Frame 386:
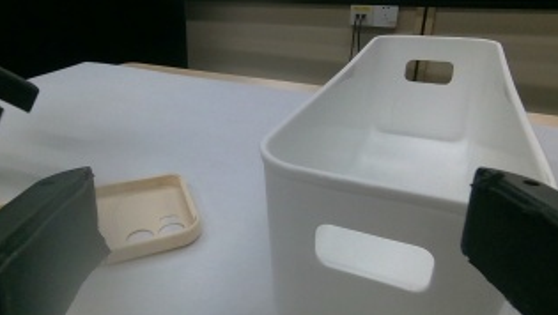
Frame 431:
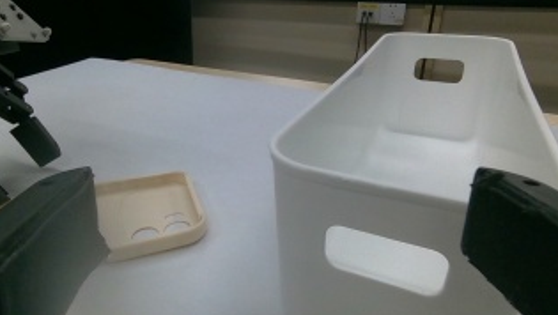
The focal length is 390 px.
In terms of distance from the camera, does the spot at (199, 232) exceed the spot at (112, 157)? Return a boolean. False
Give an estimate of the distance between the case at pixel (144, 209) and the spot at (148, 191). 2.4 cm.
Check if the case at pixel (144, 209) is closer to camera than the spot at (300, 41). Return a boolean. True
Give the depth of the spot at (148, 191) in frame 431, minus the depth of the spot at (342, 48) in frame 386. -126.3 cm.
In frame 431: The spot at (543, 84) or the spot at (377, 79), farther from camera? The spot at (543, 84).
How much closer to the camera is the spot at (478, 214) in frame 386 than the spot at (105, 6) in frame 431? 145.3 cm.
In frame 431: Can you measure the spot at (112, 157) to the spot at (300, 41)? 139.1 cm.
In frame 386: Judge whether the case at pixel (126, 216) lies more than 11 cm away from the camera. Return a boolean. True
